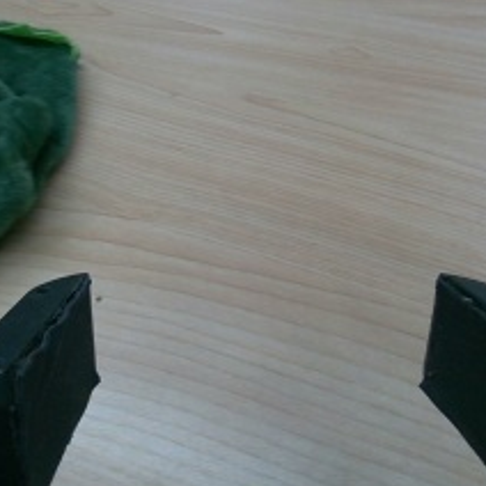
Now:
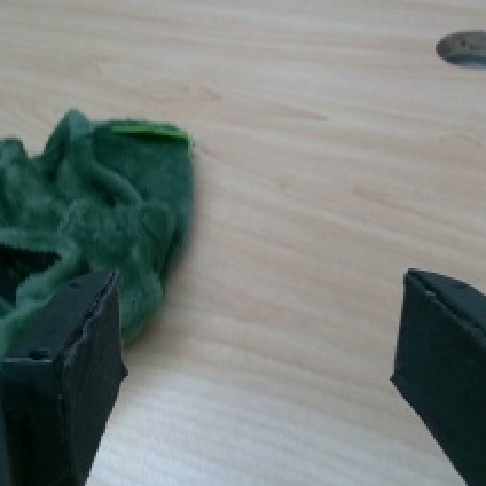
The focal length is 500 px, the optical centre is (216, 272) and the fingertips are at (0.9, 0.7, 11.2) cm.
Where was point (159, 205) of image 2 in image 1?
[33, 99]
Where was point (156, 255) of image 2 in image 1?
[27, 144]
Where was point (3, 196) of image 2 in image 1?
out of view
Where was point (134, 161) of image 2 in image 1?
[8, 61]
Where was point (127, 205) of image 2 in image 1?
out of view
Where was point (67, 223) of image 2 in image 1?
out of view
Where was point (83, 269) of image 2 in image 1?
out of view
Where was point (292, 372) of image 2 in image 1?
[176, 264]
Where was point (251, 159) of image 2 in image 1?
[140, 69]
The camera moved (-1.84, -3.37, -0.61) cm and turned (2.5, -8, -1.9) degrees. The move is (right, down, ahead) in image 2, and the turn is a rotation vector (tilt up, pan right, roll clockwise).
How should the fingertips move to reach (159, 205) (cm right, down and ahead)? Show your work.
Same point in image 1: (33, 99)
Lens distortion: small
With the camera's turn undone = (33, 99) rotated by (-2.5, 8, 1.9) degrees = (116, 125)
Disparity in y = 125 - 205 = -80 px
Pixels from centre = 125 - 272 = -147 px
Depth = (focal length · move down - pixels from centre · move ahead) / disparity = (500 · (-3.37) - (-147) · (-0.61)) / (-80) = (-1685 - 89.67) / (-80) = -1774.67 / (-80) = 22.2 cm
Right of the camera = (x - centre x) · depth / focal length = (159 - 216) · 22.2 / 500 = -2.5 cm
Down from the camera = (y - centre y) · depth / focal length = (205 - 272) · 22.2 / 500 = -3.0 cm
From the fingertips = (right, down, depth) - fingertips = (-2.5, -3.0, 22.2) - (0.9, 0.7, 11.2) = (-3.4, -3.7, 11.0) cm
Between the fingers? no
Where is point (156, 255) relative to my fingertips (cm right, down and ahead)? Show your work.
Same point in image 1: (27, 144)
Lens distortion: small
With the camera's turn undone = (27, 144) rotated by (-2.5, 8, 1.9) degrees = (108, 167)
Disparity in y = 167 - 255 = -88 px
Pixels from centre = 167 - 272 = -105 px
Depth = (focal length · move down - pixels from centre · move ahead) / disparity = (500 · (-3.37) - (-105) · (-0.61)) / (-88) = (-1685 - 64.05) / (-88) = -1749.05 / (-88) = 19.9 cm
Right of the camera = (x - centre x) · depth / focal length = (156 - 216) · 19.9 / 500 = -2.4 cm
Down from the camera = (y - centre y) · depth / focal length = (255 - 272) · 19.9 / 500 = -0.7 cm
From the fingertips = (right, down, depth) - fingertips = (-2.4, -0.7, 19.9) - (0.9, 0.7, 11.2) = (-3.3, -1.4, 8.7) cm
Between the fingers? no
